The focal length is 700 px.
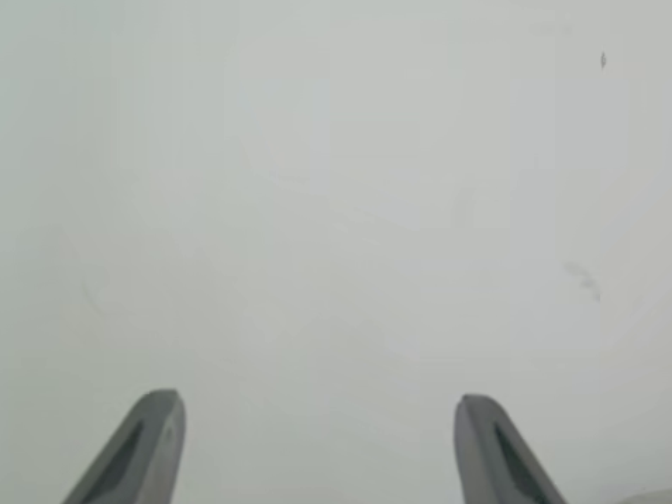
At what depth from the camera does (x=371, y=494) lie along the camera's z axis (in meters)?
0.622

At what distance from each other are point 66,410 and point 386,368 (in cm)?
32.0

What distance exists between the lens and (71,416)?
2.144 feet

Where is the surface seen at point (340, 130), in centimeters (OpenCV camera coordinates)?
(0.2, -9.2, 55.1)

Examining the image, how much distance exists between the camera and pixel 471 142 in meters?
0.537

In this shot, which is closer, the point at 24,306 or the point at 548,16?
the point at 548,16

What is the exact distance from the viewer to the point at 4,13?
0.572 m

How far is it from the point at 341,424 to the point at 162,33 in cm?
35.5

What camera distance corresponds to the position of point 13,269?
24.61 inches

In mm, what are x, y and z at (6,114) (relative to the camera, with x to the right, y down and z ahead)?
(-276, -114, 592)

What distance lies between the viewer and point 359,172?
21.86 inches

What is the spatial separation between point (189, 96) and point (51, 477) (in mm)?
411

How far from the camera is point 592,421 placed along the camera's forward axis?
571 mm

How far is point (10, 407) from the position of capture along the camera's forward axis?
66.2cm

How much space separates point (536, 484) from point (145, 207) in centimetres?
54.3

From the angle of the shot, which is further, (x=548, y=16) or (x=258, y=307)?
(x=258, y=307)

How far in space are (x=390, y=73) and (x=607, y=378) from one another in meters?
0.299

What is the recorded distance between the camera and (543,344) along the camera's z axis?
562mm

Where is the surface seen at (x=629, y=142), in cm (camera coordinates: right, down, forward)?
(21.3, -7.8, 51.8)

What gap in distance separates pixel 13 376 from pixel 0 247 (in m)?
0.130
